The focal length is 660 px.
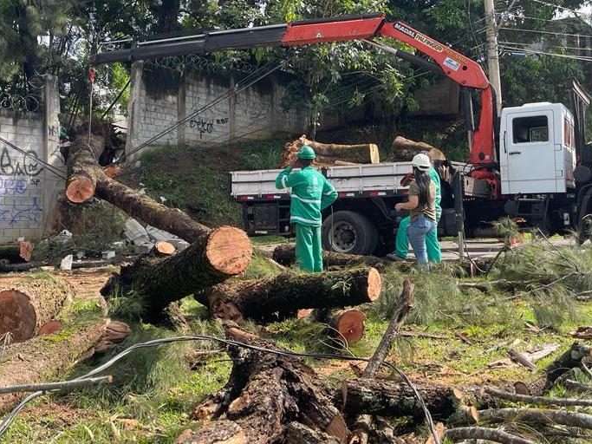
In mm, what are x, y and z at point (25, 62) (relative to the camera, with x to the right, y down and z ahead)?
(-6291, -3704, 15549)

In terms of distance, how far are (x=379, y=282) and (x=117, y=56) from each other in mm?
8888

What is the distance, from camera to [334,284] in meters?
4.48

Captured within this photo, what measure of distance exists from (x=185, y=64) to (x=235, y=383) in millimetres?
15023

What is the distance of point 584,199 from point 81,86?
1319 cm

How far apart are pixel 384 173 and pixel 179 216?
341 centimetres

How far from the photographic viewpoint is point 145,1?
1799cm

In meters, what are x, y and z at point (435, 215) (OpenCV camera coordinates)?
(1.68, -0.08, 7.85)

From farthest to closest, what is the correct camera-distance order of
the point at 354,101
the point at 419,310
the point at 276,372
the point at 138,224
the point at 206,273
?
the point at 354,101
the point at 138,224
the point at 419,310
the point at 206,273
the point at 276,372

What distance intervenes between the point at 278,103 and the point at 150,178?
5307mm

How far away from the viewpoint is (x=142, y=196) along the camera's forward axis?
9916 mm

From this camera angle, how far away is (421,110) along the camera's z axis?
65.4 feet

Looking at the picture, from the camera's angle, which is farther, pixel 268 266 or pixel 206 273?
pixel 268 266

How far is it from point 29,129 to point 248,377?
41.0ft

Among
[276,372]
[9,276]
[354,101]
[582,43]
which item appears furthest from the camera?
[582,43]

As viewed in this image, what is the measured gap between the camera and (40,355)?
11.7 feet

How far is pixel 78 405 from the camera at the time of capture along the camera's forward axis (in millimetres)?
3492

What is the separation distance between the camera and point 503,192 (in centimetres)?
1048

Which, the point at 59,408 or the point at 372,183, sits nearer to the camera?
the point at 59,408

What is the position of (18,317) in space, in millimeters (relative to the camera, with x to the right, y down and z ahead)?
(-1767, 611, 4259)

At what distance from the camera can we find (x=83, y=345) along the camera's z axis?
3.86m

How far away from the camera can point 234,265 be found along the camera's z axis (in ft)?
12.8

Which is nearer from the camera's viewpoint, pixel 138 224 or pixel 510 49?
pixel 138 224
